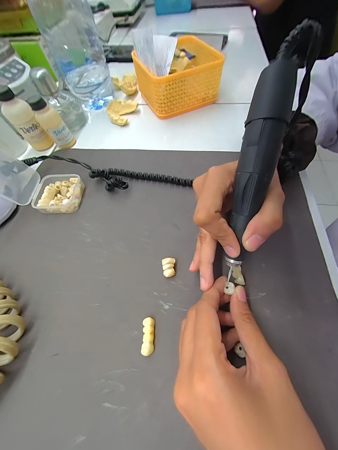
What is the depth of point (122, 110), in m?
0.314
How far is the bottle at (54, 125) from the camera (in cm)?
27.0
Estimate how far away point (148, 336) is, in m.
0.152
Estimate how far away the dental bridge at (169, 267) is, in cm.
18.4
